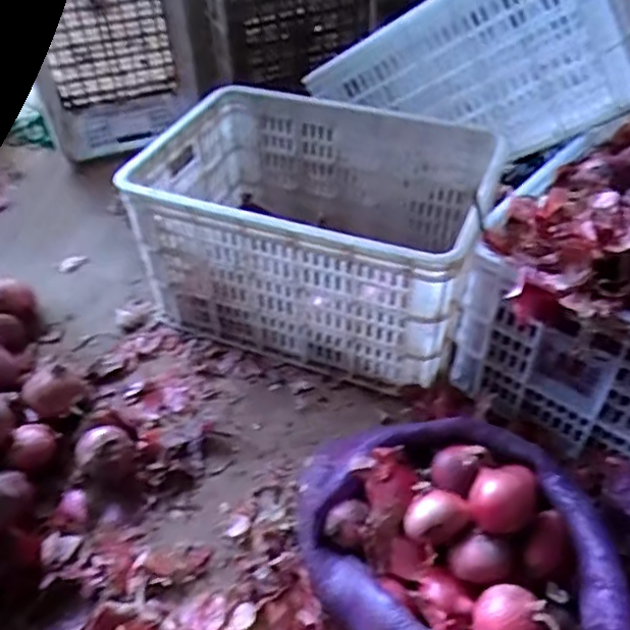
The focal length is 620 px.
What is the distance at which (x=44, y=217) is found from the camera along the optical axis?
5.014ft

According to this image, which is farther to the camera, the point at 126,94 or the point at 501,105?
the point at 126,94

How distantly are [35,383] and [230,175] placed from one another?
0.556 metres

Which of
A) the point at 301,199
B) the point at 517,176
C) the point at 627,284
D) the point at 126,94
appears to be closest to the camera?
the point at 627,284

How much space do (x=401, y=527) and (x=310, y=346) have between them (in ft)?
1.193

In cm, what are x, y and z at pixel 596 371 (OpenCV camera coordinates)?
(34.9, 7.0, 76.6)

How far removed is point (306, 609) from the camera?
74.8 centimetres

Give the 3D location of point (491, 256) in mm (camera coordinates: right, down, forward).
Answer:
(221, -73, 772)

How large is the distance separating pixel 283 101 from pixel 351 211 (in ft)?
0.792

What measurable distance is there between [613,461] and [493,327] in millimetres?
243

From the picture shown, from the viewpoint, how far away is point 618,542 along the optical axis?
76.0 cm

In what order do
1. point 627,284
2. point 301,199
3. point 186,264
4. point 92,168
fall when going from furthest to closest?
point 92,168 → point 301,199 → point 186,264 → point 627,284

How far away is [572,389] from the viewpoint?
839 mm

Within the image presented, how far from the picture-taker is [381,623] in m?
0.650

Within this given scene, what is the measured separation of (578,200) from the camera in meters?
0.799

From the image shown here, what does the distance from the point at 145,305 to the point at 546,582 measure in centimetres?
82.8

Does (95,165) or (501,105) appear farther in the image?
(95,165)

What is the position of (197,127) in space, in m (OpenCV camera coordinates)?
(-0.214, -0.340, 1.123)

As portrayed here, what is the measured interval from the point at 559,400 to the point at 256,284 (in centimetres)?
47.3

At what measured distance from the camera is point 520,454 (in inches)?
29.76

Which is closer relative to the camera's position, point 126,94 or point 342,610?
point 342,610

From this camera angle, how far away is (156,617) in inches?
28.93

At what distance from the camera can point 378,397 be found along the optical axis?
0.987 m
